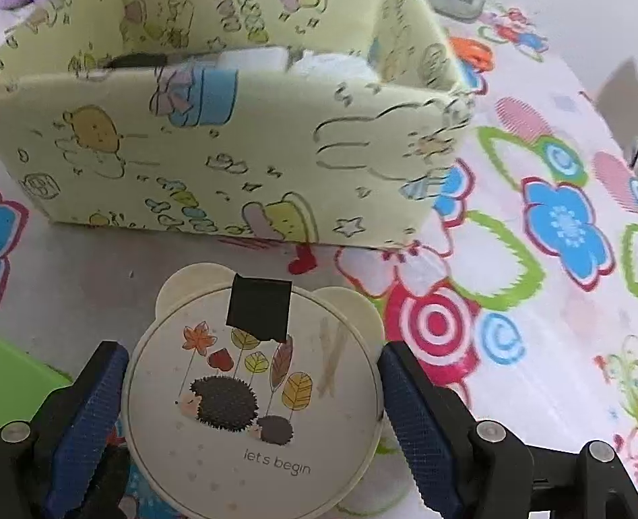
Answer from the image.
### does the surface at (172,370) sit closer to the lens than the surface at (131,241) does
Yes.

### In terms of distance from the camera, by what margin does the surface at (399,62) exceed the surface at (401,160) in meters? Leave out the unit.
0.043

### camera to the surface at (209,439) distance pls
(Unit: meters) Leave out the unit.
0.102

